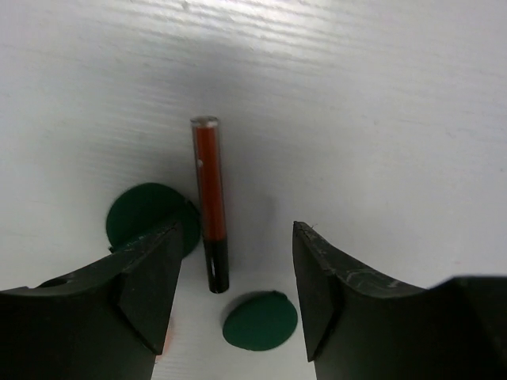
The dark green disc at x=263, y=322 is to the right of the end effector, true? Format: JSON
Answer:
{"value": true}
